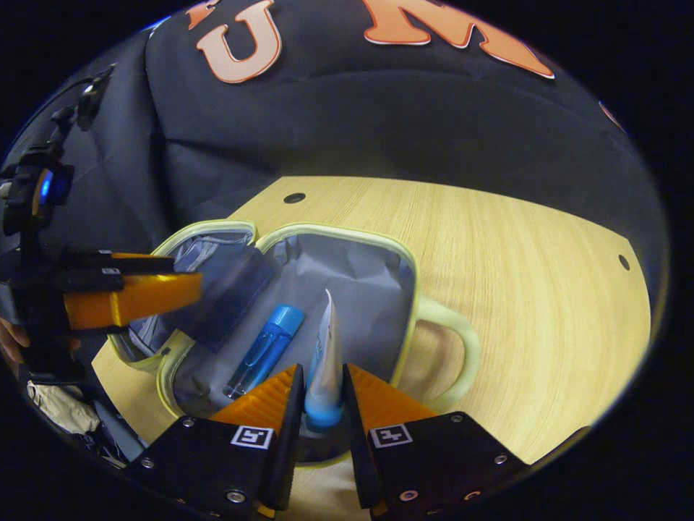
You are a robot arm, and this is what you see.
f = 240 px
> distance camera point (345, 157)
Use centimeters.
52.5
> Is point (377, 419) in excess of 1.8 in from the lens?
Yes
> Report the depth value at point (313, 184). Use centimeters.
60.7
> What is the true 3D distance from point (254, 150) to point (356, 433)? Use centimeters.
72.5
